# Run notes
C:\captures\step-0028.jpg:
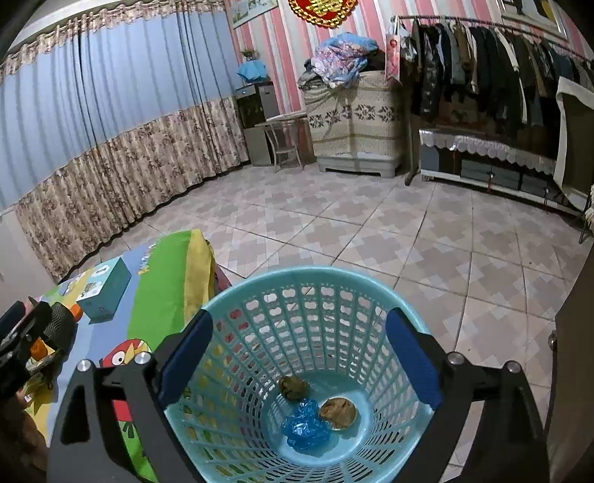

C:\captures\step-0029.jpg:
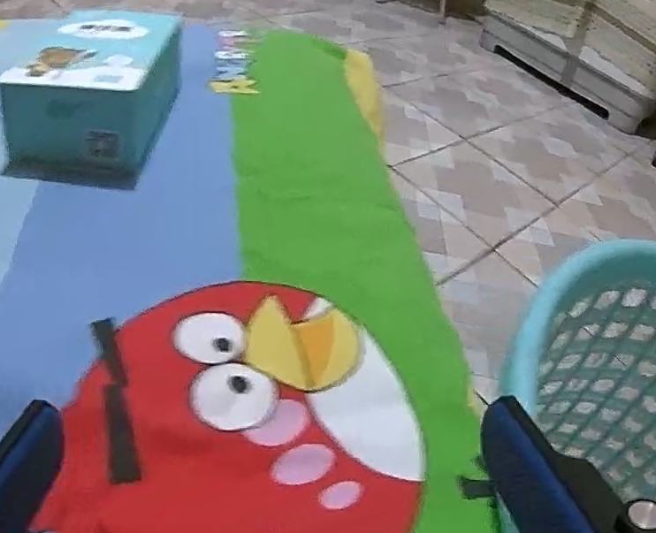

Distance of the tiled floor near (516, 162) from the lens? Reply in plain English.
Judging by eye, the tiled floor near (516, 162) is 4.4 feet from the camera.

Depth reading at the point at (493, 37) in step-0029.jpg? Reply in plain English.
The point at (493, 37) in step-0029.jpg sits 6.4 feet from the camera.

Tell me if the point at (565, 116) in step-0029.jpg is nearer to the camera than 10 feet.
yes

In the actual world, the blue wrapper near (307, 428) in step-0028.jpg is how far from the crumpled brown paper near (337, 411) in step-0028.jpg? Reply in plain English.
The 3D distance between the blue wrapper near (307, 428) in step-0028.jpg and the crumpled brown paper near (337, 411) in step-0028.jpg comes to 0.2 feet.

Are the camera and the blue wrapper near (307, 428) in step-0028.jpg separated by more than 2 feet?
no

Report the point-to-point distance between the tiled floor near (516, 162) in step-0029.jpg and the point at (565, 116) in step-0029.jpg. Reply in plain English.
The segment joining the tiled floor near (516, 162) in step-0029.jpg and the point at (565, 116) in step-0029.jpg has a length of 1.6 feet.

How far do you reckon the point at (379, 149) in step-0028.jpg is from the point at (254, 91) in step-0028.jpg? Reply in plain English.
The 3D distance between the point at (379, 149) in step-0028.jpg and the point at (254, 91) in step-0028.jpg comes to 5.1 feet.

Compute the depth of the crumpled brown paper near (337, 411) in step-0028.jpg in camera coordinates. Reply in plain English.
In camera coordinates, the crumpled brown paper near (337, 411) in step-0028.jpg has a depth of 0.9 feet.

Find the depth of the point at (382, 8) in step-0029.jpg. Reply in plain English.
Along the camera's viewing axis, the point at (382, 8) in step-0029.jpg is 7.0 feet out.

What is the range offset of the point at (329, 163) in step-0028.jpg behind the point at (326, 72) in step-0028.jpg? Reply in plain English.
The distance from the camera to the point at (329, 163) in step-0028.jpg exceeds that to the point at (326, 72) in step-0028.jpg by 1.9 feet.

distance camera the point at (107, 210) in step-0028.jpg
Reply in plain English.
The point at (107, 210) in step-0028.jpg has a depth from the camera of 5.7 feet.

